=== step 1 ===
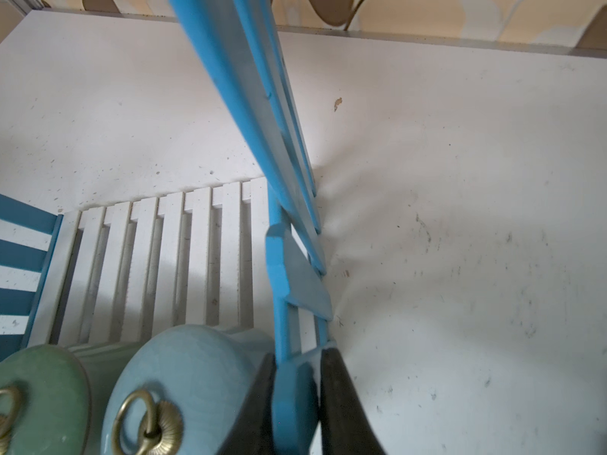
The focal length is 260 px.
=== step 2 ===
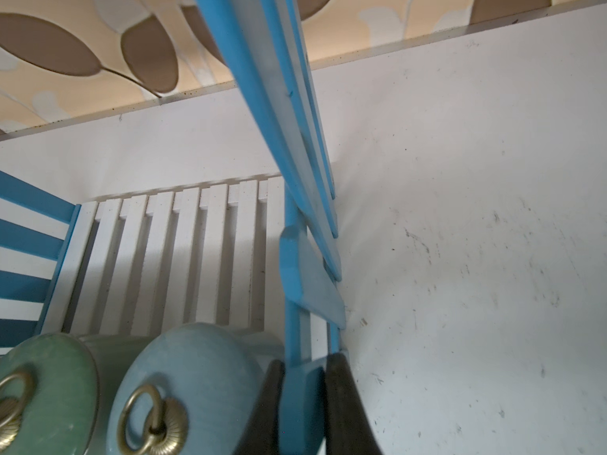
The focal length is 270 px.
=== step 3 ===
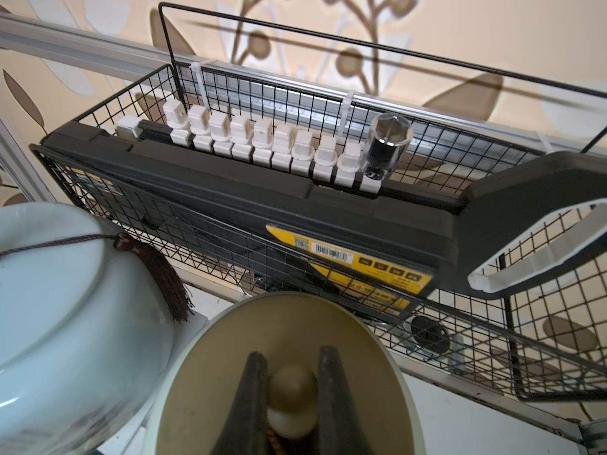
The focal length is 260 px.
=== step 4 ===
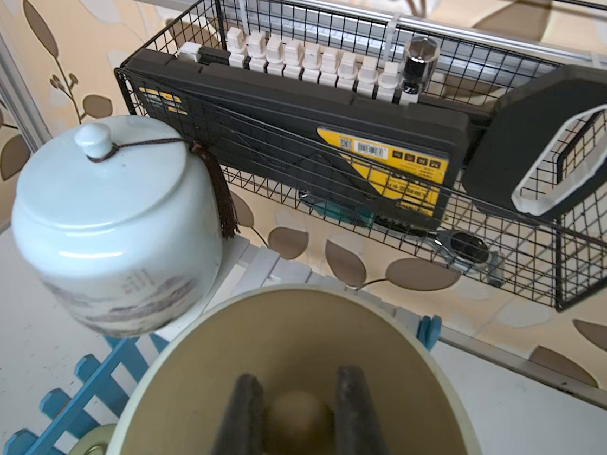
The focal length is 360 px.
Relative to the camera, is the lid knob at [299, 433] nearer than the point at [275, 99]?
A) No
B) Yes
B) Yes
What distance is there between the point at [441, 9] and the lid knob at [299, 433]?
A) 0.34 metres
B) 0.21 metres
A) 0.34 metres
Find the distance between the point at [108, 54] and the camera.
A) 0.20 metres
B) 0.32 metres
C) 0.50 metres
C) 0.50 metres
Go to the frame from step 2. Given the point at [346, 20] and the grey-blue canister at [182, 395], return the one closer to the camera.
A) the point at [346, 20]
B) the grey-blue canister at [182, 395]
B) the grey-blue canister at [182, 395]
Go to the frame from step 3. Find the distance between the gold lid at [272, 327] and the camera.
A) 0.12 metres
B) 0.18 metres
A) 0.12 metres
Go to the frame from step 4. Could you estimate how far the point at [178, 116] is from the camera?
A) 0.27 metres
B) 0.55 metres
A) 0.27 metres
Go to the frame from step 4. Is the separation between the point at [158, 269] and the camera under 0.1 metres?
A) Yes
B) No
B) No
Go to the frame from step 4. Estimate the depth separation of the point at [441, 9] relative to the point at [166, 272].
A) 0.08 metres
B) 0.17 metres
A) 0.08 metres
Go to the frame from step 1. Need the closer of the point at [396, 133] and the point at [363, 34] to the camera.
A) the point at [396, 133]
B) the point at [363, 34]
A) the point at [396, 133]
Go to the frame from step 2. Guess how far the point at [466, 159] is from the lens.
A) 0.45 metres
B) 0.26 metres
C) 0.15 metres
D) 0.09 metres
B) 0.26 metres
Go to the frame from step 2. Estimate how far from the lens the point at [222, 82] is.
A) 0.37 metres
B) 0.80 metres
A) 0.37 metres
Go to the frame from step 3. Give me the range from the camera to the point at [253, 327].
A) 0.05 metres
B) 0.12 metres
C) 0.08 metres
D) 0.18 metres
B) 0.12 metres
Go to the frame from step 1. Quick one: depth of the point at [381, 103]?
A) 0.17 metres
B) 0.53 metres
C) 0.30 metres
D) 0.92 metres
C) 0.30 metres
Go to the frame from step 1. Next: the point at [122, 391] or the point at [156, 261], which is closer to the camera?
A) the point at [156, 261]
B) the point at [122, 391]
B) the point at [122, 391]
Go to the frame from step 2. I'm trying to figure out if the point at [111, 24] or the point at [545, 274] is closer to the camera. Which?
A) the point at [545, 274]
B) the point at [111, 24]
A) the point at [545, 274]
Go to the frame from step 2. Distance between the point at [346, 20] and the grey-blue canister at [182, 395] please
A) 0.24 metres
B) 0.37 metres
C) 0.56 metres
B) 0.37 metres
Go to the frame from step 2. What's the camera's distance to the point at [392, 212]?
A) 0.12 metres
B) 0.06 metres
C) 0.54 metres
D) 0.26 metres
D) 0.26 metres
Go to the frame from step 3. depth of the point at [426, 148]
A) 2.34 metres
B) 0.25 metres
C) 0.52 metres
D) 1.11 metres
B) 0.25 metres
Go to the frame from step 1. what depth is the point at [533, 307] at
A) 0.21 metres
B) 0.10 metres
A) 0.21 metres
